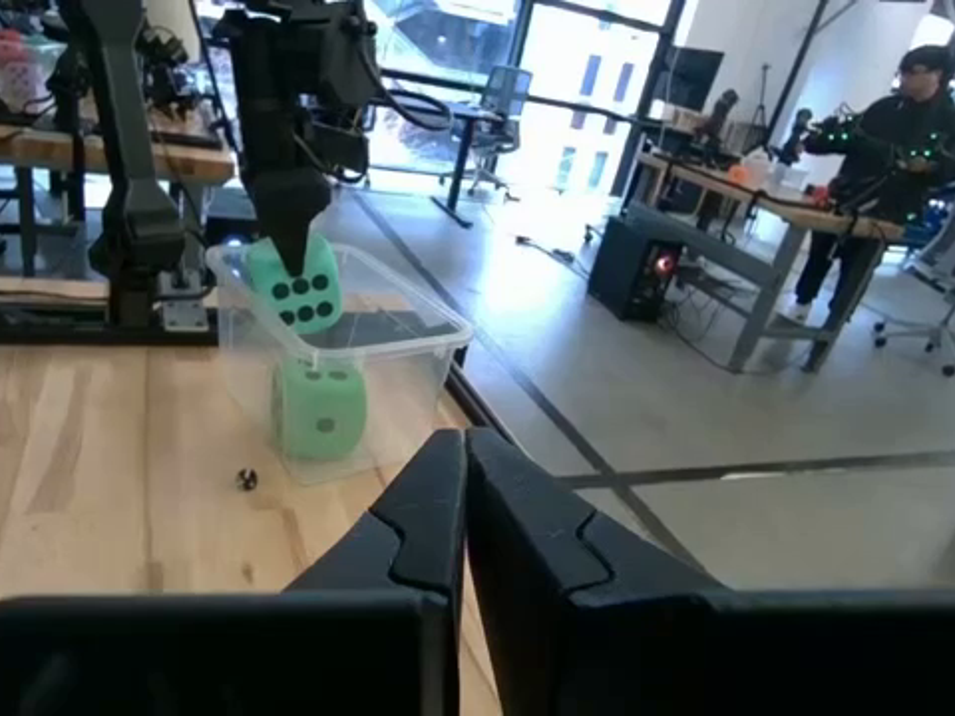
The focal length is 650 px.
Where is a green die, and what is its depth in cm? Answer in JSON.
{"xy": [301, 297], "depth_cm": 61.7}
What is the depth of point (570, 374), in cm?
282.2
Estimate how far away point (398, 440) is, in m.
0.629
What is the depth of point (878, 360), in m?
3.772
